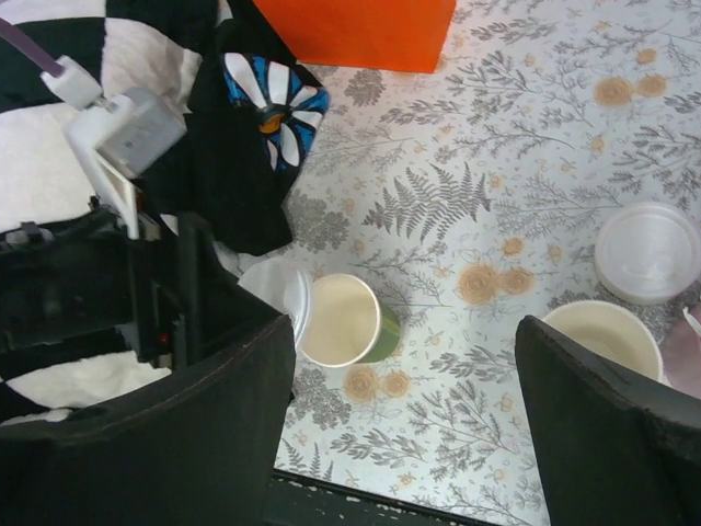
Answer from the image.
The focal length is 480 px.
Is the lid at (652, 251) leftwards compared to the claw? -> no
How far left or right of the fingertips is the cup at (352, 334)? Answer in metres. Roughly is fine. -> left by 0.05 m
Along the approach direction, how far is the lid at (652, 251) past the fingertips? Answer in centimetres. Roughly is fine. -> 21 cm
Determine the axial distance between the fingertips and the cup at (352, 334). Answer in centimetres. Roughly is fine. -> 16 cm
